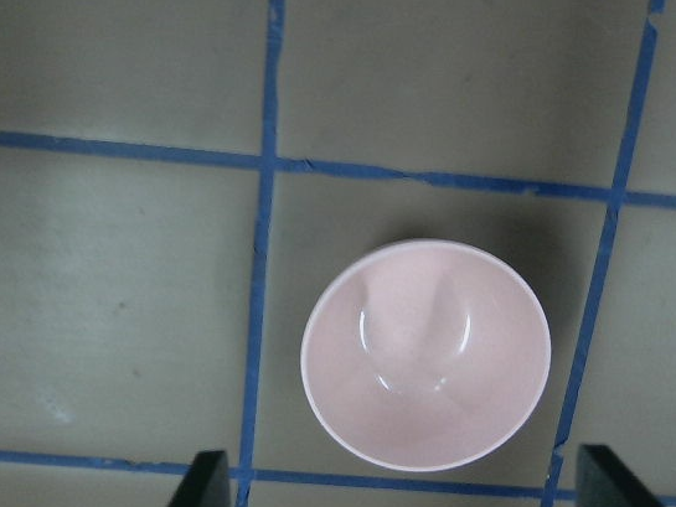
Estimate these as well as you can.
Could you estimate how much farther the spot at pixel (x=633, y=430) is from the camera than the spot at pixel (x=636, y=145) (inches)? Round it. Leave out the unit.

2

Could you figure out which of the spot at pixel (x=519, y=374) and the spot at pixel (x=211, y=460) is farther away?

spot at pixel (x=519, y=374)

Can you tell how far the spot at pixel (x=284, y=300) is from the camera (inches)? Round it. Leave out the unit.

16

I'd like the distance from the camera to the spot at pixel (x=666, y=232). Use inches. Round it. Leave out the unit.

15

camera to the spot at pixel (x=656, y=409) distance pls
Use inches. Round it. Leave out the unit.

17

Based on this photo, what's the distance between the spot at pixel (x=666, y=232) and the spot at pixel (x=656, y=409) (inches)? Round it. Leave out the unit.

5

